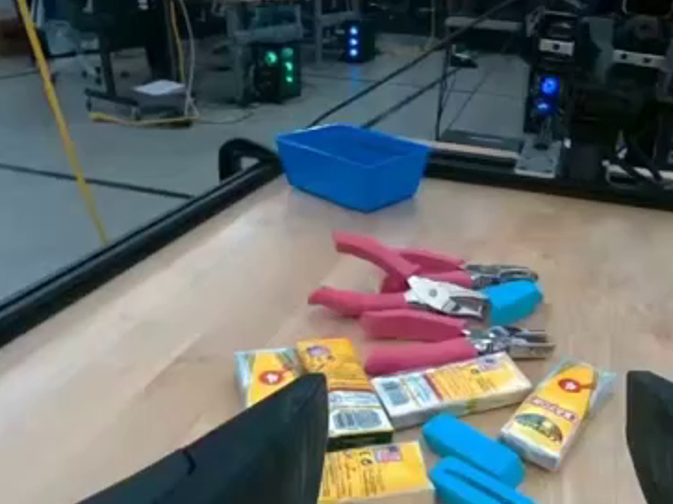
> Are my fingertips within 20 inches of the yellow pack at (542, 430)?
Yes
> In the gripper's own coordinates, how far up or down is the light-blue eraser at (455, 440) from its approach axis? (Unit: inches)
down: 5.0
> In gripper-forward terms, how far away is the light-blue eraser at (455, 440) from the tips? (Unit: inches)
6.8
